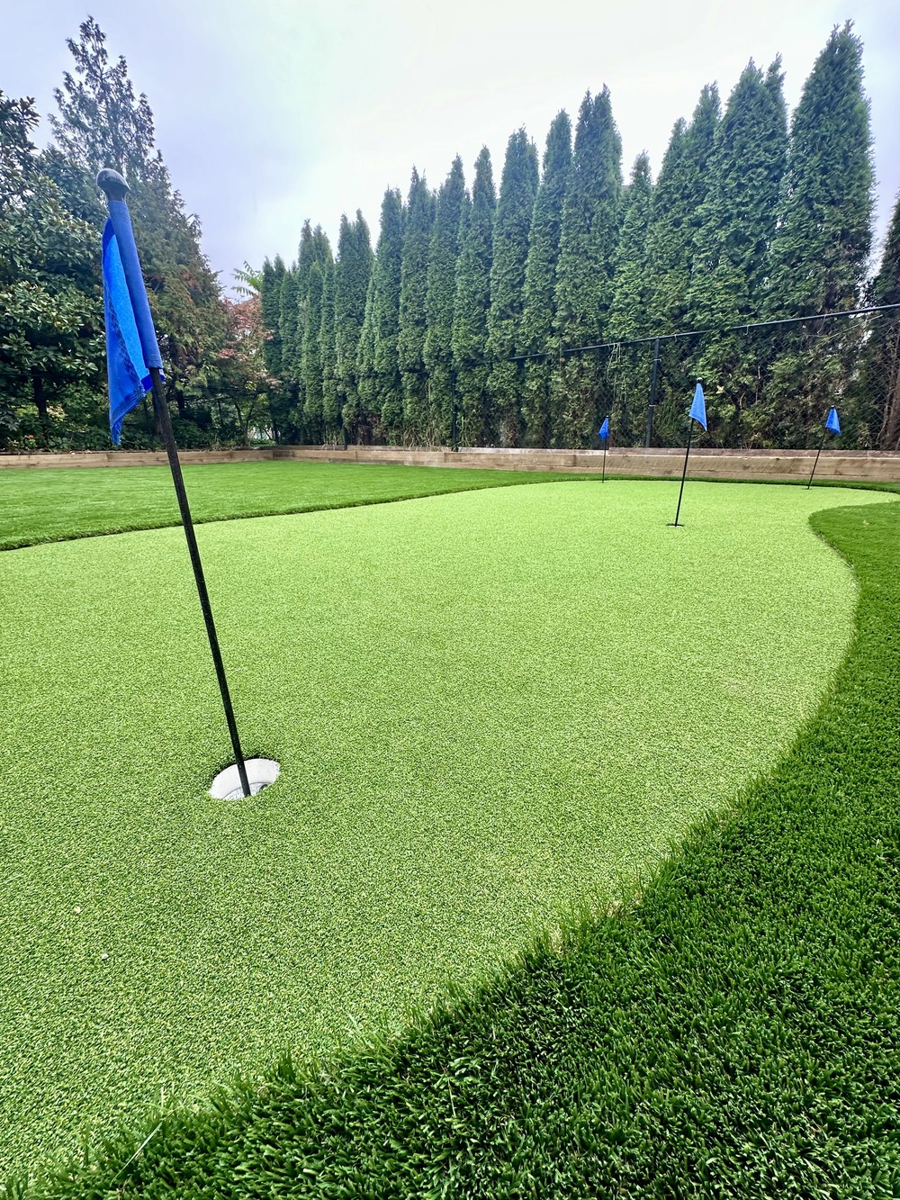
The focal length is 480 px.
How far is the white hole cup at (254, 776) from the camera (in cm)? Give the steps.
Edge pixels: (208, 791), (280, 767)
True span ≈ 23.8 cm
Span in pixels = √((280 - 208)² + (791 - 767)²) = 76 px
Distance from the camera = focal length · true span / span in pixels = 480 · 23.8 / 76 = 150.3 cm
